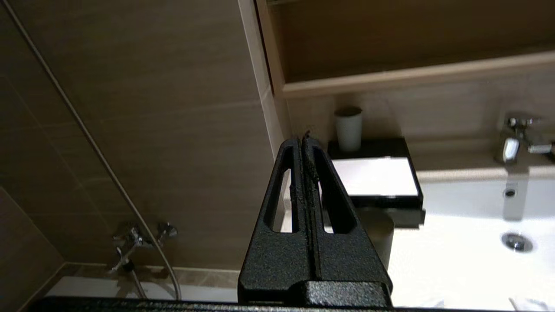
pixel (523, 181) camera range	27.0 inches
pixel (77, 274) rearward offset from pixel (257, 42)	19.5 inches
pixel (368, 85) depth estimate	23.5 inches
